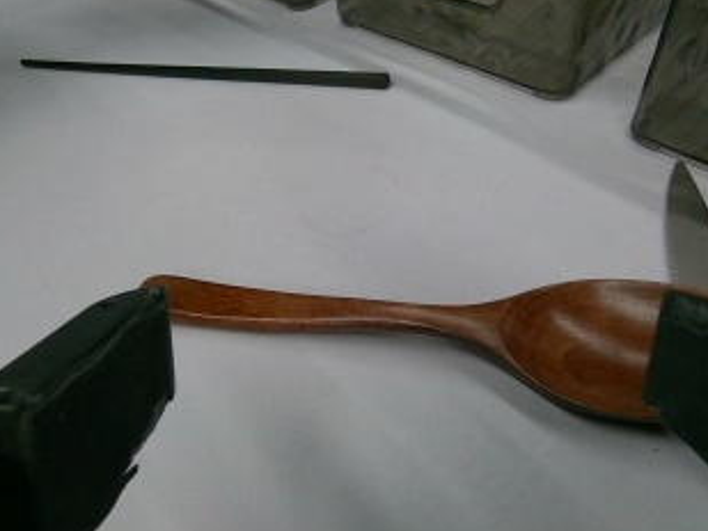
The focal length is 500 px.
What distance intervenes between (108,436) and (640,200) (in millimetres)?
175

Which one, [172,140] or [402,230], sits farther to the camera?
[172,140]

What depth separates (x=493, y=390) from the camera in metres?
0.135

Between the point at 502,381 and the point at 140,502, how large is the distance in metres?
0.101

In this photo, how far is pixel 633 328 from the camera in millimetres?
124

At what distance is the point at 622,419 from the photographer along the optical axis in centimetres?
12.5

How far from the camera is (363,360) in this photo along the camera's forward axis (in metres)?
0.147

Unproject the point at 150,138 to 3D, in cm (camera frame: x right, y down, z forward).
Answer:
(-9.9, -6.2, 24.1)

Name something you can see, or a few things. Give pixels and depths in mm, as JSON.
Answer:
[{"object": "loose chopstick", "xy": [205, 72], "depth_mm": 273}, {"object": "knife", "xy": [702, 236], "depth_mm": 156}, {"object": "spoon", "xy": [422, 323], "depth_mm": 142}]

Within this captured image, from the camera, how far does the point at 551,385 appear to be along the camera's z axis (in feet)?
0.410

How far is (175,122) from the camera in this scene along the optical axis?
9.73 inches

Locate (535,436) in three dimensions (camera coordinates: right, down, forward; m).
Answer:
(0.046, 0.043, 0.126)

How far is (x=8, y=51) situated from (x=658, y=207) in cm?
39.6

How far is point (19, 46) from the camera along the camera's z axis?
1.107 feet

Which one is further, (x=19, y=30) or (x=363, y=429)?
(x=19, y=30)

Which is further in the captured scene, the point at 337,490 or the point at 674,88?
the point at 674,88

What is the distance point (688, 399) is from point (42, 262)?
0.695 feet

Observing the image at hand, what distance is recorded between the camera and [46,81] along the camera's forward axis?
298 mm
